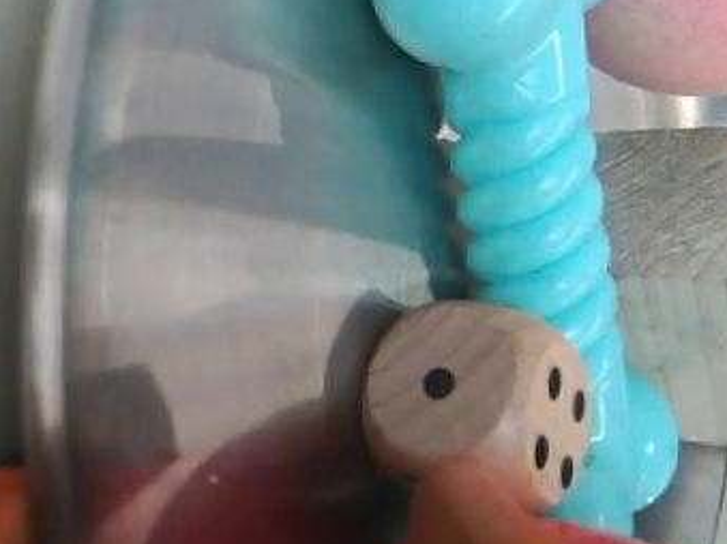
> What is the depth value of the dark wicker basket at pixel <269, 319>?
Not in view.
> Find the steel plate. Give the pixel, then the depth in cm.
<58, 210>, 11.7 centimeters
